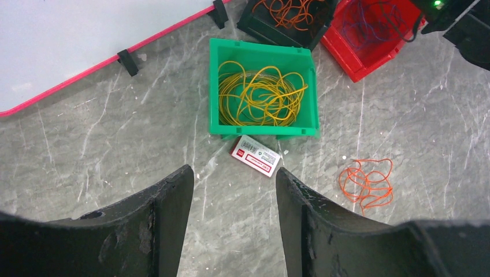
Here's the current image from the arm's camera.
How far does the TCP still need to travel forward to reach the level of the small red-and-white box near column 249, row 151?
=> About 0.140m
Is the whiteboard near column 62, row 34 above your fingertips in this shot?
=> Yep
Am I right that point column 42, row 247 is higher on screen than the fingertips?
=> Nope
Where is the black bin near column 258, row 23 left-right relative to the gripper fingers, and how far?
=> 0.024m to the right
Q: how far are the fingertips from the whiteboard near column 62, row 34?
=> About 0.281m
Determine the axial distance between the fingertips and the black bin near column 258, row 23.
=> About 0.290m
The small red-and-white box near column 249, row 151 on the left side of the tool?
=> Nope
